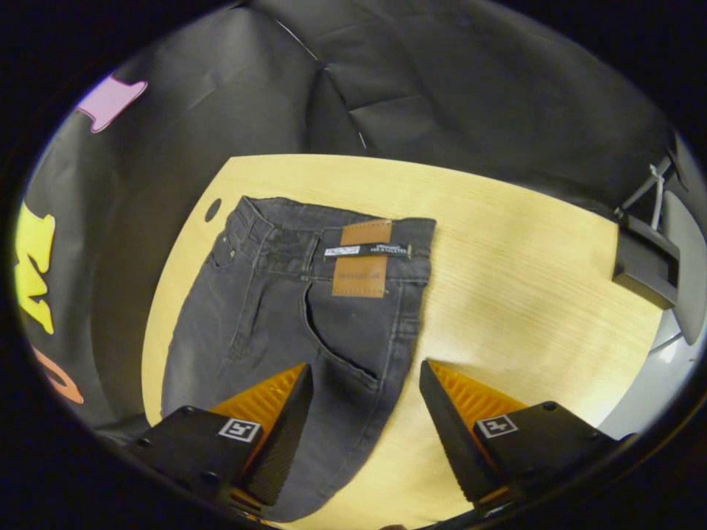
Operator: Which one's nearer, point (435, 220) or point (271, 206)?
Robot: Point (435, 220).
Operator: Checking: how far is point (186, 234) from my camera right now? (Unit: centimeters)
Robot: 44.5 cm.
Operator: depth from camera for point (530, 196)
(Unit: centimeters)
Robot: 14.2 cm.
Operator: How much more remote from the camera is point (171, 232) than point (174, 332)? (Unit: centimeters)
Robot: 14.0 cm.
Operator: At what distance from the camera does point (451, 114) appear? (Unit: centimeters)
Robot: 56.9 cm.
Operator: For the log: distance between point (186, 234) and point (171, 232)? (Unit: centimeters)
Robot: 7.9 cm.
